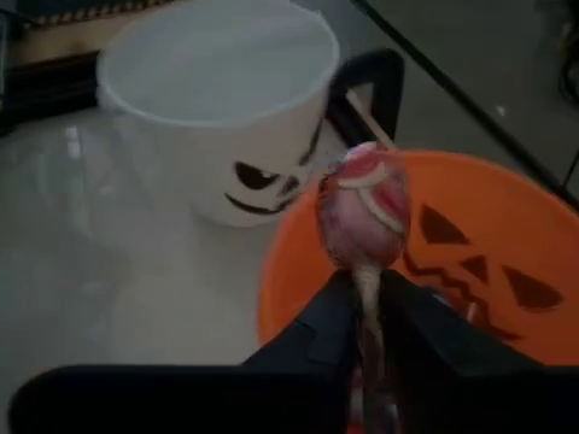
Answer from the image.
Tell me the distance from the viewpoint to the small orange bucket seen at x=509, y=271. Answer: ~7.8 in
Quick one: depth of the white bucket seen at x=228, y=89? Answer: ~12.3 in
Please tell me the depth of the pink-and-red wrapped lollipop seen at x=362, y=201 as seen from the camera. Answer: ~3.7 in
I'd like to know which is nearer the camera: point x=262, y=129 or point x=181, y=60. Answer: point x=262, y=129
